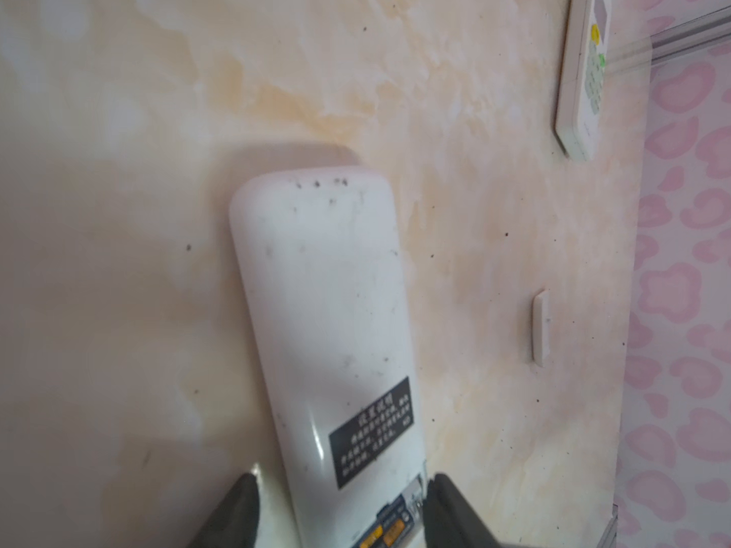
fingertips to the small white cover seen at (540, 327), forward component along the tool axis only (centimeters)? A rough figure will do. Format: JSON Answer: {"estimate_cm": 15}
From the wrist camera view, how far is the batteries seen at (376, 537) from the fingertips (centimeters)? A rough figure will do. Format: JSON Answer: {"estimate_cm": 3}
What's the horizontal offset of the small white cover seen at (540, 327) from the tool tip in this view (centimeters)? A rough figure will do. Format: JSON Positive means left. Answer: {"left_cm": -15}
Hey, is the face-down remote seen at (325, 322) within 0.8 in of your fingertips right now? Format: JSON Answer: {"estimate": false}
